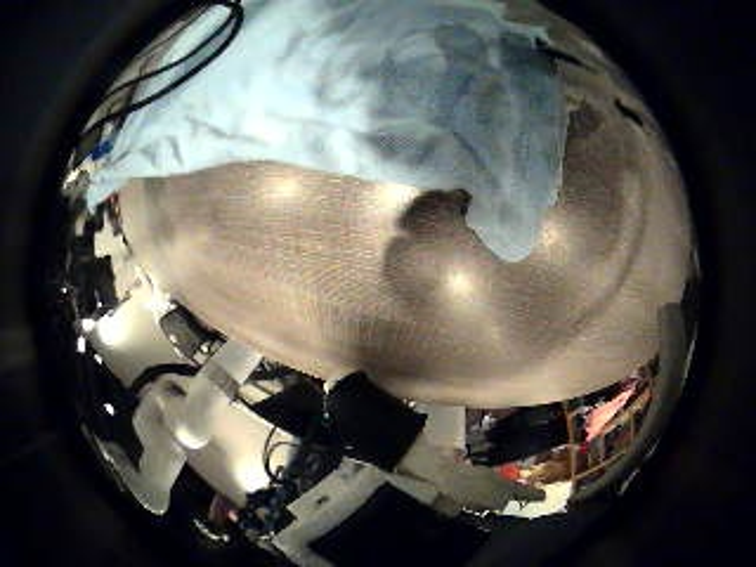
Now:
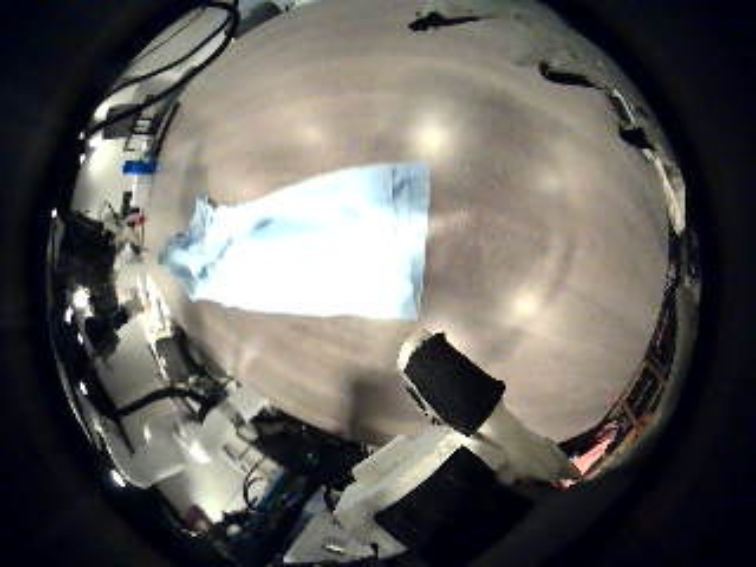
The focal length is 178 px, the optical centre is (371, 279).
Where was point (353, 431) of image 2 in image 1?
[381, 382]
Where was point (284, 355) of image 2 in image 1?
[233, 246]
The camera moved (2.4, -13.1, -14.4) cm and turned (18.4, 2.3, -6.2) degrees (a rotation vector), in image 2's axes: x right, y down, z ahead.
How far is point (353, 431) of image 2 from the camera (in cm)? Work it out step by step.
In image 1: (381, 382)
Lens distortion: too large to triangulate
Depth ≈ 27.7 cm
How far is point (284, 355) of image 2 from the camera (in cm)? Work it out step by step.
In image 1: (233, 246)
Lens distortion: too large to triangulate
Depth ≈ 27.3 cm
